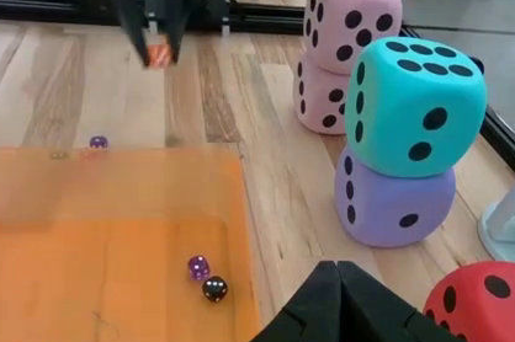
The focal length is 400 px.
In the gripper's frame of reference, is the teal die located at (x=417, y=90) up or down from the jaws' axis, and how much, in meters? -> In the gripper frame, the vertical correction needed to align with the teal die located at (x=417, y=90) is 0.037 meters up.
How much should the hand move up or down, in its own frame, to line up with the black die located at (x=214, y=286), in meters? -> The TCP, moving up or down in the tool frame to center on the black die located at (x=214, y=286), needs to go 0.102 meters down.
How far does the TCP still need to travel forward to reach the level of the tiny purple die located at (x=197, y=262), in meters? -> Around 0.181 meters forward.
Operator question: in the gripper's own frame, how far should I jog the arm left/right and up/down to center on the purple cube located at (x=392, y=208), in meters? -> Aligning the claw with the purple cube located at (x=392, y=208) in the tool frame takes 0.065 meters right and 0.058 meters down.
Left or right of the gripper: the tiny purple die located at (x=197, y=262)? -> I'm going with left.
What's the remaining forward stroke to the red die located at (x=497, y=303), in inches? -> Approx. 4.3 inches.
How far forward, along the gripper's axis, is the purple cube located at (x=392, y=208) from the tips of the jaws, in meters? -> 0.209 meters from the fingertips.
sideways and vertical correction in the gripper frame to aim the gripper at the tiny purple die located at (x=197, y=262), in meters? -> It's 0.090 meters left and 0.092 meters down in the gripper's frame.
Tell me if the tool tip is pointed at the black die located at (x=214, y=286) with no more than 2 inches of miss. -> No.
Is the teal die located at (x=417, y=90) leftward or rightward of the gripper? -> Right, I think.
